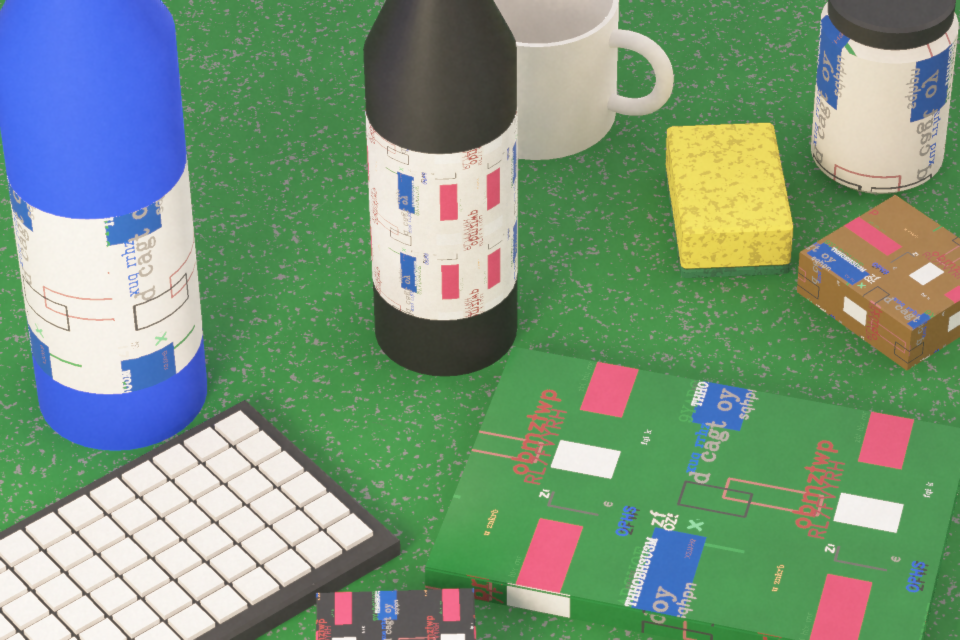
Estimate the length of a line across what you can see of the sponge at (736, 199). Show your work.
True size ≈ 6.3 cm
Endpoints: (670, 202), (787, 197)
Apparent size = √((787 - 670)² + (202 - 197)²) = 117 px
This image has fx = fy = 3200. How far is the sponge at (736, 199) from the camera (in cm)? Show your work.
Distance = focal length × true size / apparent size = 3200 × 6.3 / 117 = 172.3 cm
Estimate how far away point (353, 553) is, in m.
1.563
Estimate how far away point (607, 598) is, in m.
1.538
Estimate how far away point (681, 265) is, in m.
1.727
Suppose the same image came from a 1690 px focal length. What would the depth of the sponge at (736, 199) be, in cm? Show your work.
Distance = focal length × true size / apparent size = 1690 × 6.3 / 117 = 91.0 cm
